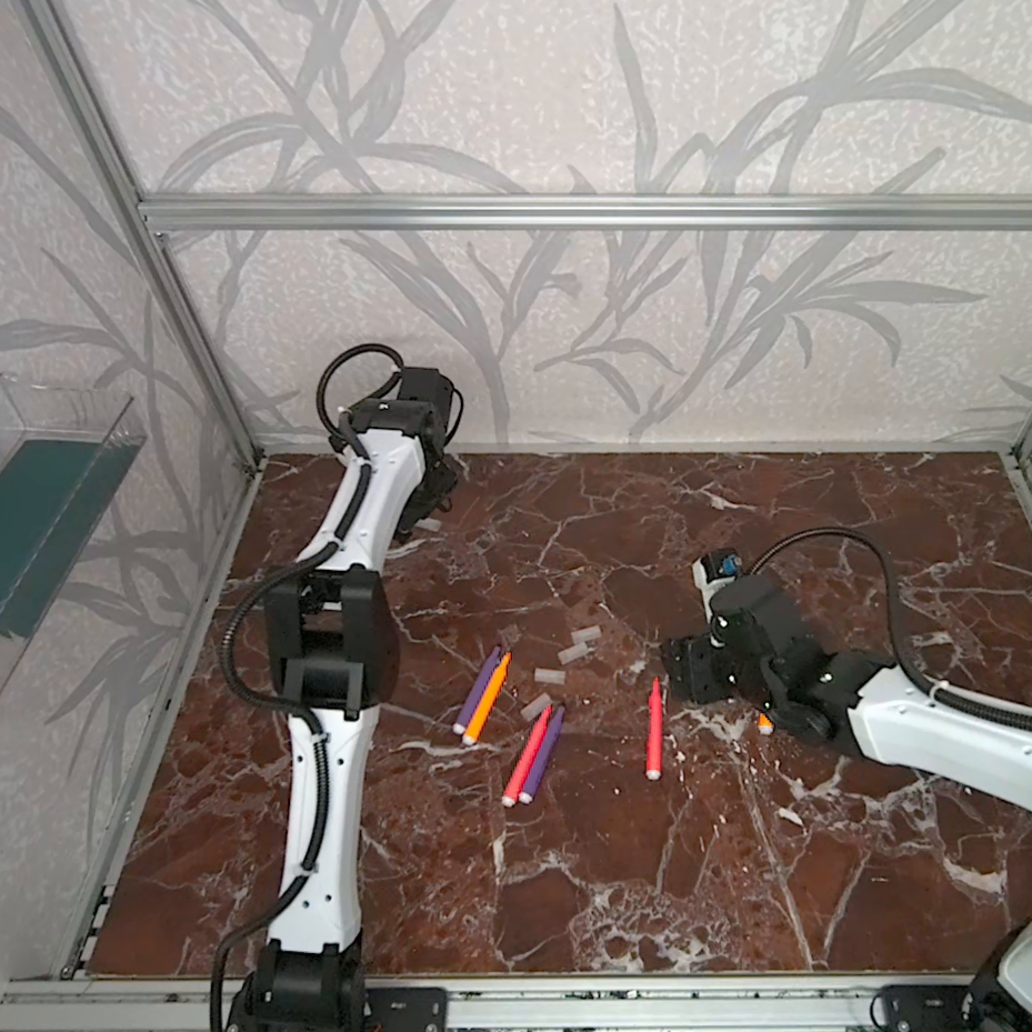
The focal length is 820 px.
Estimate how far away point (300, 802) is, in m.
0.67
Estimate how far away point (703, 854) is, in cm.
86.2
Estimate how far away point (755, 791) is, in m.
0.91
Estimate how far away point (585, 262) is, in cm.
104.2
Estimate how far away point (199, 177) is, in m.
0.95
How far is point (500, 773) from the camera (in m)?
0.92
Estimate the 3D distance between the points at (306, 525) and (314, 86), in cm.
55.8
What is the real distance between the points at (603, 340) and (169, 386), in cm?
57.8
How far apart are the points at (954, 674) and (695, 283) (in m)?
0.59
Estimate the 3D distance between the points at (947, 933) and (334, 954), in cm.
58.2
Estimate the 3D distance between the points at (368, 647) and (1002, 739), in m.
0.47
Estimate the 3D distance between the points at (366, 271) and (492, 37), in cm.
33.4
